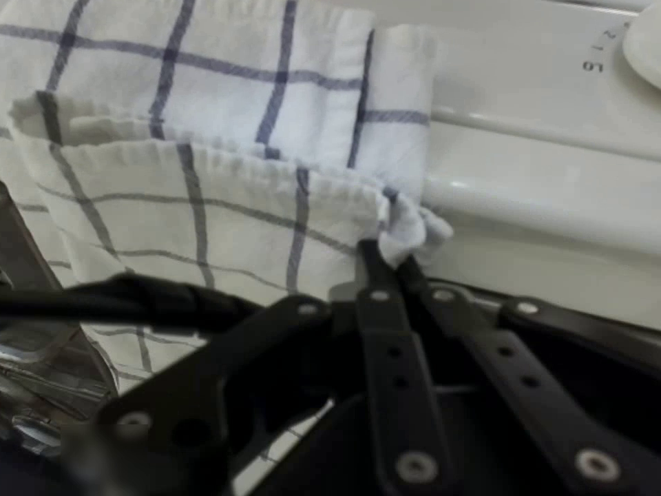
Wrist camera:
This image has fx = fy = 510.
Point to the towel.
x=230, y=199
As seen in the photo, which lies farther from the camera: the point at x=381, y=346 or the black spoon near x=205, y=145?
Not in view
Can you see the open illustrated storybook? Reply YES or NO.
NO
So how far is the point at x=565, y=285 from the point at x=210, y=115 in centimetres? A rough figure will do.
13
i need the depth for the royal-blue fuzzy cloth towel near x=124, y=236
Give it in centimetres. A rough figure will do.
Not in frame
